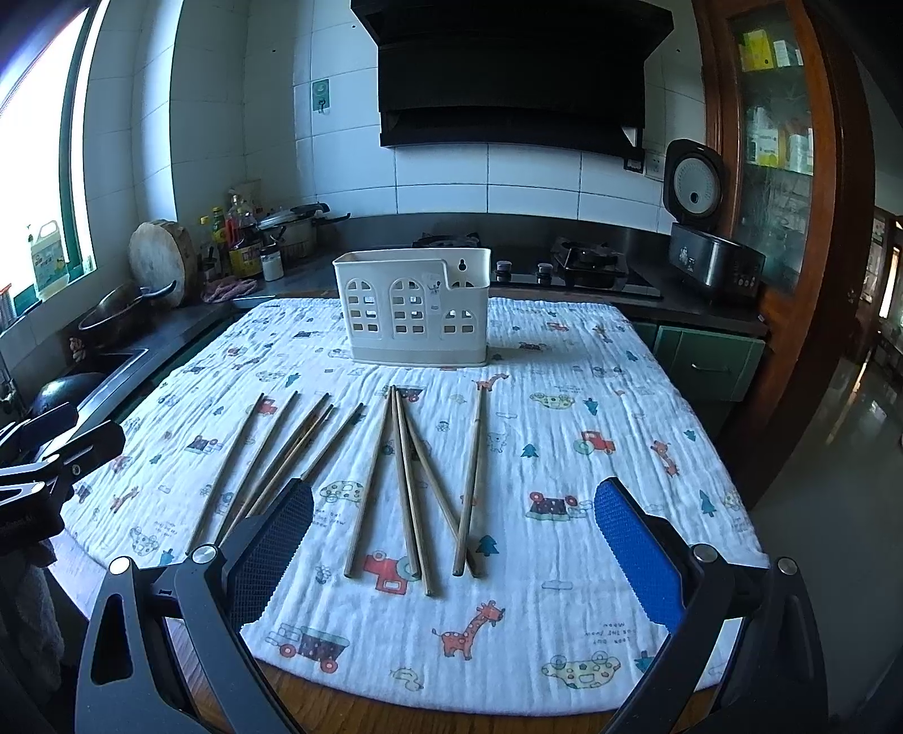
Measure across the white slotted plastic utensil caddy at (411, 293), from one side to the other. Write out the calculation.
Real size ≈ 15.7 cm
Edge pixels: (411, 248), (411, 365)
Apparent size = 365 - 248 = 117 px
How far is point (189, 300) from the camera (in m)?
0.832
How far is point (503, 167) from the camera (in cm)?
103.4
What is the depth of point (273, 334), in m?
0.575
